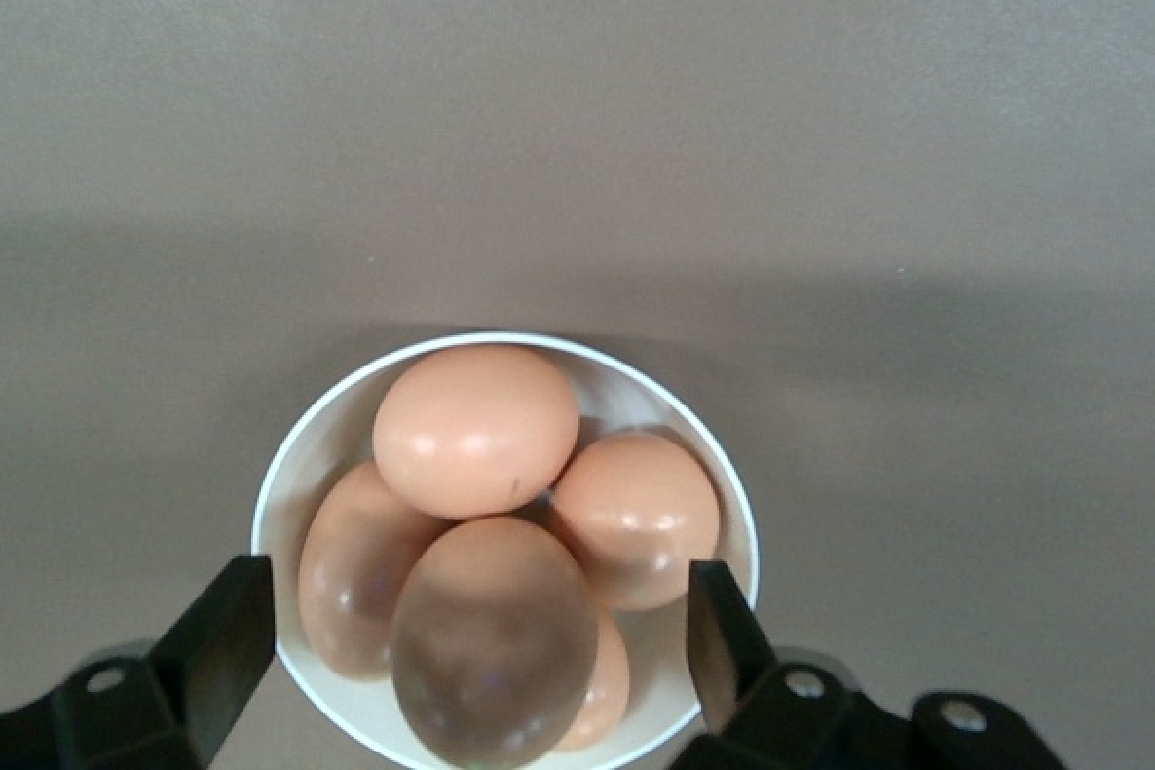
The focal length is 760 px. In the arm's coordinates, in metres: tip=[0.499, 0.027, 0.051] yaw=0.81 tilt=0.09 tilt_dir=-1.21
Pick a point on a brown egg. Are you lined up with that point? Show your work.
Brown egg: pixel (495, 624)
Going straight down, the gripper lands at: (487, 579)
Offset right in the picture: about 0.004 m
Offset up in the picture: about -0.001 m
Picture right, in the arm's axes = (cos(yaw), sin(yaw)) = (cos(0.81), sin(0.81)) = (0.689, 0.724)
Picture up, in the arm's axes = (-sin(yaw), cos(yaw)) = (-0.724, 0.689)
Move = offset right * picture right + offset up * picture up = 0.004 * (0.689, 0.724) + (-0.001) * (-0.724, 0.689) = (0.003, 0.002) m
Goal = tip + move = (0.499, 0.027) + (0.003, 0.002) = (0.502, 0.029) m
Distance to move = sqrt(0.003^2 + 0.002^2) = 0.004 m
Lined up (within 0.02 m)? 0.004 < 0.02, so yes
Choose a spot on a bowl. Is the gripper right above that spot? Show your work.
Bowl: pixel (620, 400)
Going straight down, the gripper lands at: (487, 579)
Offset right in the picture: about 0.031 m
Offset up in the picture: about 0.030 m
Picture right, in the arm's axes = (cos(yaw), sin(yaw)) = (cos(0.81), sin(0.81)) = (0.689, 0.724)
Picture up, in the arm's axes = (-sin(yaw), cos(yaw)) = (-0.724, 0.689)
Move = offset right * picture right + offset up * picture up = 0.031 * (0.689, 0.724) + 0.030 * (-0.724, 0.689) = (0.000, 0.043) m
Goal = tip + move = (0.499, 0.027) + (0.000, 0.043) = (0.499, 0.070) m
Distance to move = sqrt(0.000^2 + 0.043^2) = 0.043 m
Lined up (within 0.02 m)? 0.043 >= 0.02, so no
